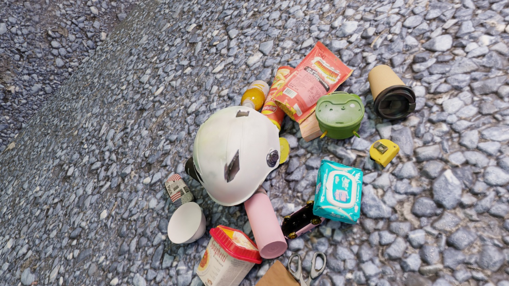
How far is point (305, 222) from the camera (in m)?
0.812
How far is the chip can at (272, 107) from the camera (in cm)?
107.0
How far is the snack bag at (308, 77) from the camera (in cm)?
98.3
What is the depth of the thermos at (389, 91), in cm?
86.6
